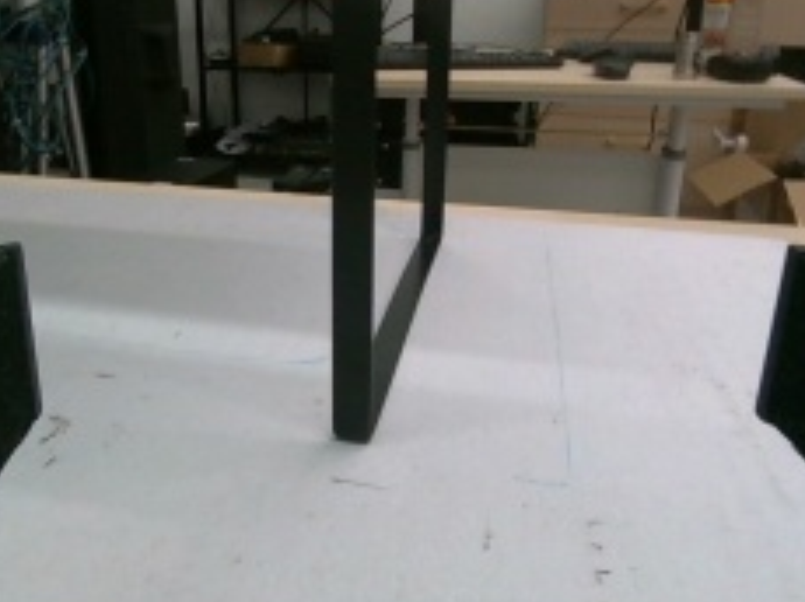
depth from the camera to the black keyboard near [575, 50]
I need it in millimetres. approx. 1558 mm
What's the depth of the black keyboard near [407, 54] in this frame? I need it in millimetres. approx. 1546 mm
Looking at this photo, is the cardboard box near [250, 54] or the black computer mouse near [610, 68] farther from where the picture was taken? the cardboard box
